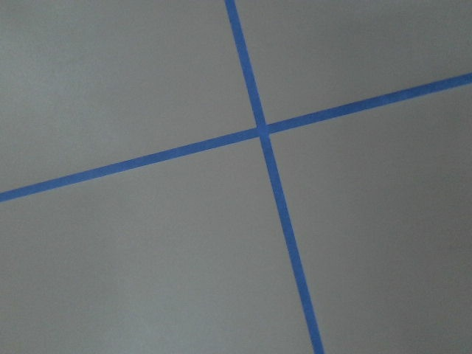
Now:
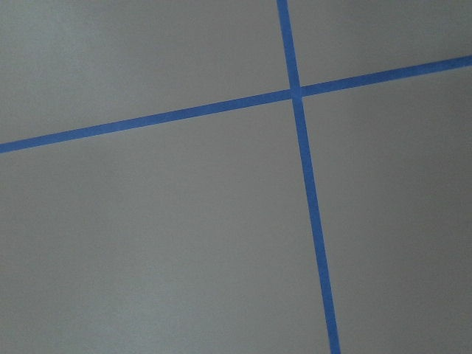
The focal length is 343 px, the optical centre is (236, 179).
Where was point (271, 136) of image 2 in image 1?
[242, 173]
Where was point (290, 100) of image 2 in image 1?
[258, 138]
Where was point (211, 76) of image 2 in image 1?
[181, 119]
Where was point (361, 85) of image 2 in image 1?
[327, 119]
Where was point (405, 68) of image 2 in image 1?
[368, 100]
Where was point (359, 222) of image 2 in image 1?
[335, 254]
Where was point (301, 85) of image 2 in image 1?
[267, 123]
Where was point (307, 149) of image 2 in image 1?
[279, 184]
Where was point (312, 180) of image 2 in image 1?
[285, 214]
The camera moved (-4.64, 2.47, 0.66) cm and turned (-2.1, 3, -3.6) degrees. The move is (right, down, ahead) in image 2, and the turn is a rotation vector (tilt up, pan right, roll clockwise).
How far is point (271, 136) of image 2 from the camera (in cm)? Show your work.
Match in image 1: (242, 173)
Lens distortion: small
With the camera's turn undone = (242, 173) rotated by (2.1, -3, 3.6) degrees = (225, 160)
Disparity in x = 225 - 271 = -46 px
Pixels from centre = 225 - 236 = -11 px
Depth = (focal length × move right - pixels from centre × move ahead) / disparity = (343 × (-4.64) - (-11) × 0.66) / (-46) = (-1591.52 - (-7.26)) / (-46) = -1584.26 / (-46) = 34.4 cm
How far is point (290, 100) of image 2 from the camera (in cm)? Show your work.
Match in image 1: (258, 138)
Lens distortion: small
With the camera's turn undone = (258, 138) rotated by (2.1, -3, 3.6) degrees = (243, 126)
Disparity in x = 243 - 290 = -47 px
Pixels from centre = 243 - 236 = 7 px
Depth = (focal length × move right - pixels from centre × move ahead) / disparity = (343 × (-4.64) - 7 × 0.66) / (-47) = (-1591.52 - 4.62) / (-47) = -1596.14 / (-47) = 34.0 cm
